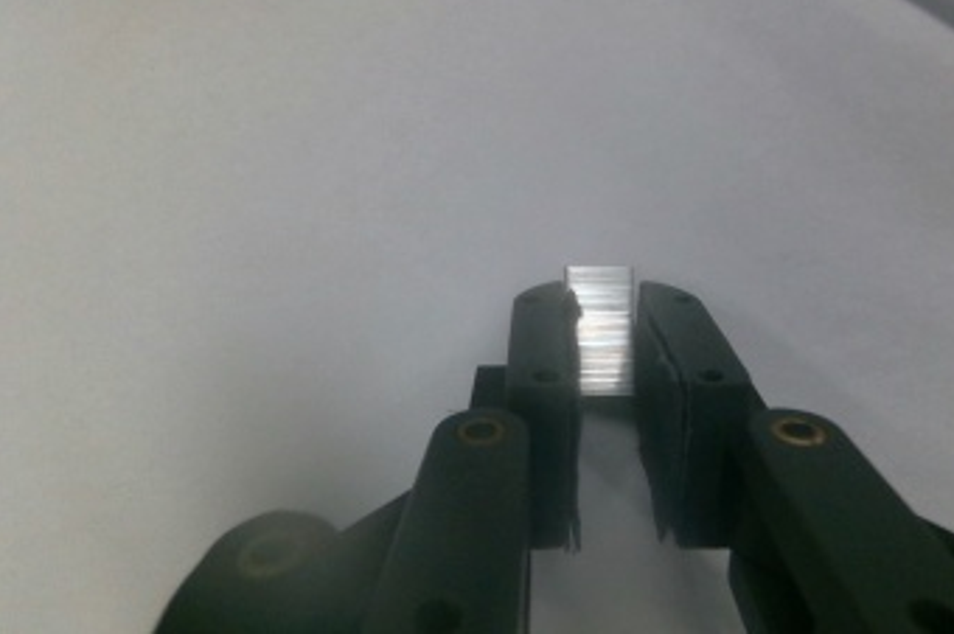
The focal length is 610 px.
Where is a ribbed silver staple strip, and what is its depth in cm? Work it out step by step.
Pixel: (601, 284)
Edges: (599, 267), (599, 394)
Span in the image = 394 - 267 = 127 px
Real span: about 2.0 cm
Depth = focal length * real span / span in the image = 610 * 2.0 / 127 = 9.6 cm
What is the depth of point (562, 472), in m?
0.075
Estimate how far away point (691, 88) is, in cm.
13.6
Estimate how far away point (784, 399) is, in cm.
11.0
